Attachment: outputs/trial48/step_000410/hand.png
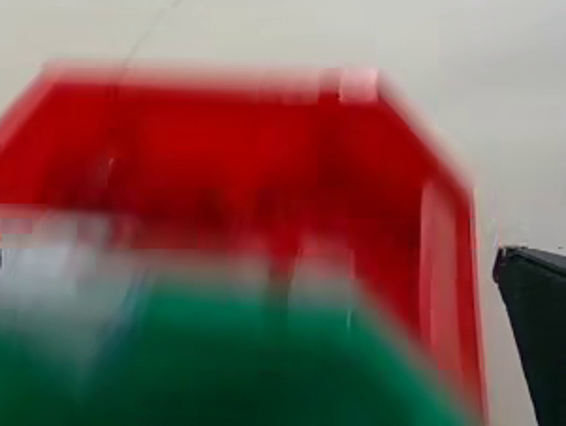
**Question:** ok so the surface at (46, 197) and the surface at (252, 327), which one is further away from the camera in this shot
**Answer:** The surface at (46, 197).

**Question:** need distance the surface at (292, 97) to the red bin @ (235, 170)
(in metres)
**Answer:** 0.042 m.

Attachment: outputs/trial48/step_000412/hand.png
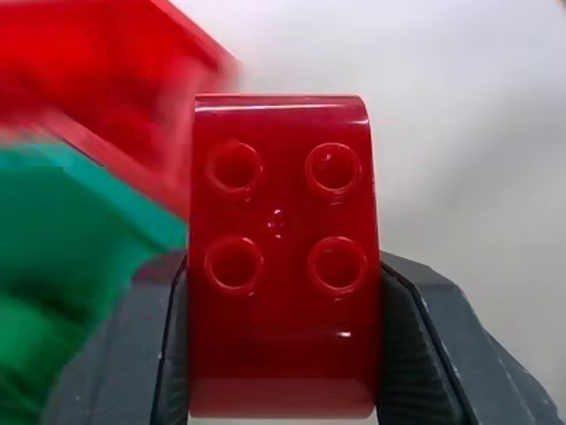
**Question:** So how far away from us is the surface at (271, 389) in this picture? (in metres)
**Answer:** 0.082 m.

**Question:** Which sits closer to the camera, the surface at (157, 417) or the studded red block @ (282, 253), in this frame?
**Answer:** The surface at (157, 417).

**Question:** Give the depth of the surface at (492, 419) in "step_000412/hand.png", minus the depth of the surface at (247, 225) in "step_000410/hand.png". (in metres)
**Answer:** -0.246 m.

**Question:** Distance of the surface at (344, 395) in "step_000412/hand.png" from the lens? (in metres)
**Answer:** 0.082 m.

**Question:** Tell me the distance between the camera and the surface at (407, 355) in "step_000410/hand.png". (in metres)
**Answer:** 0.191 m.

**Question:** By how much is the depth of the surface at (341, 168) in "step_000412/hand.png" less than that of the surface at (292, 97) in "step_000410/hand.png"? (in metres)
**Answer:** 0.214 m.

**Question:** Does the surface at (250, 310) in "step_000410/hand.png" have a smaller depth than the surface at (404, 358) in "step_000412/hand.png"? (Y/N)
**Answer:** N.

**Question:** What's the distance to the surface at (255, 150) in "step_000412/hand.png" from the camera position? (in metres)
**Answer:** 0.088 m.

